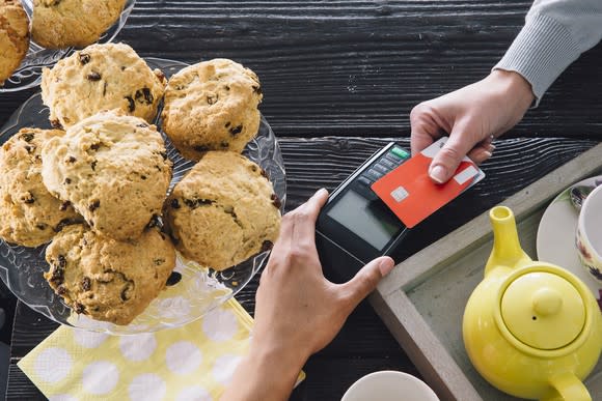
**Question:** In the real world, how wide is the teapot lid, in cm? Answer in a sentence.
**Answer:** I'd say 7.5 centimeters.

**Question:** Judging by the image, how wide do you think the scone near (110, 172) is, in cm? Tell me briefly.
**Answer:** The scone near (110, 172): about 10.2 centimeters.

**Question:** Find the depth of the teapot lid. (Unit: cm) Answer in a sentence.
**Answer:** It's roughly 87.1 centimeters from the lens.

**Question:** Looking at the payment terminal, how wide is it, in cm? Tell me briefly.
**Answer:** Somewhere near 8.5 centimeters.

